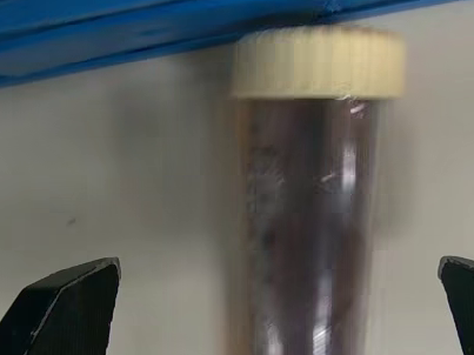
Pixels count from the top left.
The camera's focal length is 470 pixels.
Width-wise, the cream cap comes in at 0.013 m.
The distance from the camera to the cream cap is 0.090 m.
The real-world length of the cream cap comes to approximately 0.035 m.
